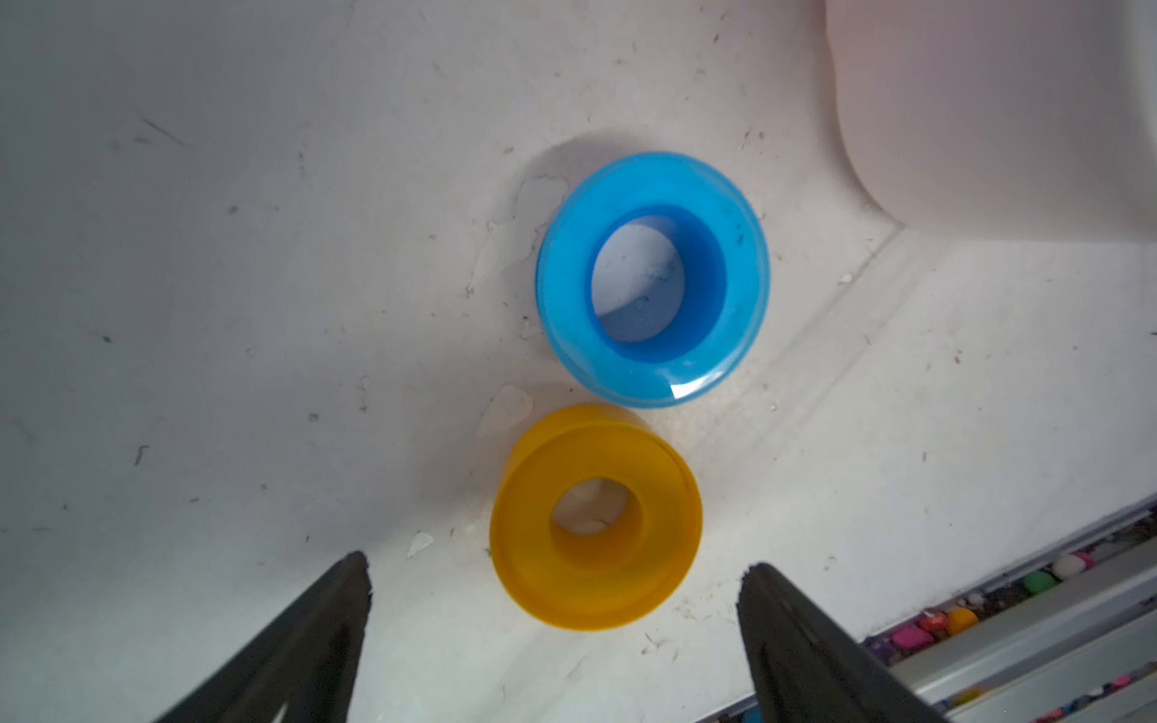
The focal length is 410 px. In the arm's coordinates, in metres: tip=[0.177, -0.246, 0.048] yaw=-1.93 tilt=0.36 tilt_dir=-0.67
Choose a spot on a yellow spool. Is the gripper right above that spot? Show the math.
Yellow spool: at (584, 581)
Where the gripper would land: (564, 552)
Gap right in the picture ≈ 0.006 m
Gap up in the picture ≈ -0.007 m
Picture right, in the arm's axes = (cos(yaw), sin(yaw)) = (cos(-1.93), sin(-1.93)) = (-0.352, -0.936)
Picture up, in the arm's axes = (-sin(yaw), cos(yaw)) = (0.936, -0.352)
Move = gap right · picture right + gap up · picture up = 0.006 · (-0.352, -0.936) + (-0.007) · (0.936, -0.352) = (-0.009, -0.003) m
Target = tip + move = (0.177, -0.246) + (-0.009, -0.003) = (0.168, -0.249) m
Length of the move = √((-0.009)² + (-0.003)²) = 0.009 m
Lined up (within 0.02 m)? 0.009 < 0.02, so yes
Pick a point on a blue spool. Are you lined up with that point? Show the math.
Blue spool: at (652, 372)
Where the gripper would land: (564, 552)
Gap right in the picture ≈ 0.021 m
Gap up in the picture ≈ 0.046 m
Picture right, in the arm's axes = (cos(yaw), sin(yaw)) = (cos(-1.93), sin(-1.93)) = (-0.352, -0.936)
Picture up, in the arm's axes = (-sin(yaw), cos(yaw)) = (0.936, -0.352)
Move = gap right · picture right + gap up · picture up = 0.021 · (-0.352, -0.936) + 0.046 · (0.936, -0.352) = (0.036, -0.036) m
Target = tip + move = (0.177, -0.246) + (0.036, -0.036) = (0.213, -0.282) m
Length of the move = √(0.036² + (-0.036)²) = 0.051 m
Lined up (within 0.02 m)? 0.051 ≥ 0.02, so no
